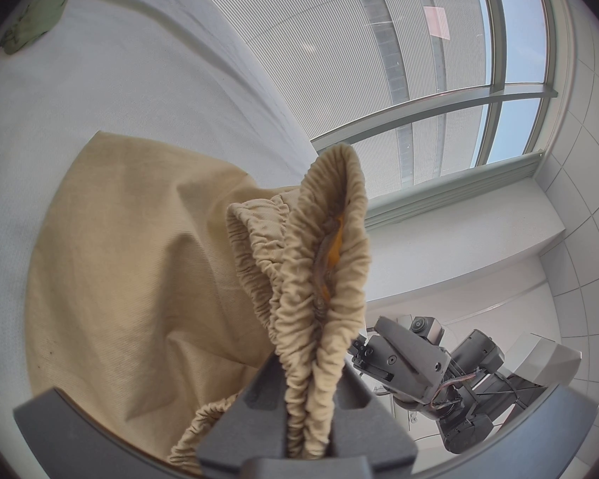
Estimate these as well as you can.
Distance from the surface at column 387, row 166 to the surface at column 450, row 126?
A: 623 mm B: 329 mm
A
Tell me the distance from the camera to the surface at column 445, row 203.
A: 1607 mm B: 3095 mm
A
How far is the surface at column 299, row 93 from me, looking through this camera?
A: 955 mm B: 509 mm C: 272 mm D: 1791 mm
A
